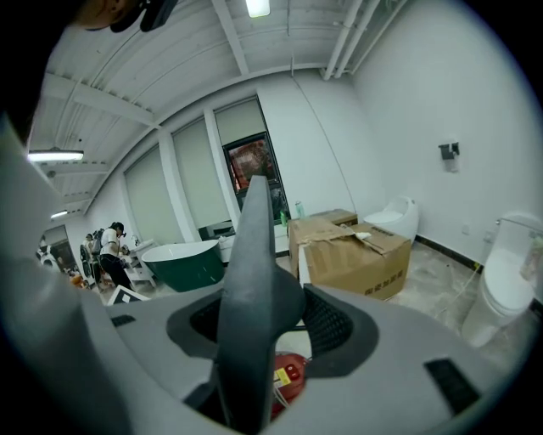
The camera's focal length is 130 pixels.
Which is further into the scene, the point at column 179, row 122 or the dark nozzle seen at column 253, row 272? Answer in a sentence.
It would be the point at column 179, row 122.

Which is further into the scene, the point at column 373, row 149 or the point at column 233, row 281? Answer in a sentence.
It would be the point at column 373, row 149.

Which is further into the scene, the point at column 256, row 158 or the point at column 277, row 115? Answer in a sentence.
It would be the point at column 256, row 158.

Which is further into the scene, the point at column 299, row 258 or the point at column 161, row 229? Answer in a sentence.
It would be the point at column 161, row 229.

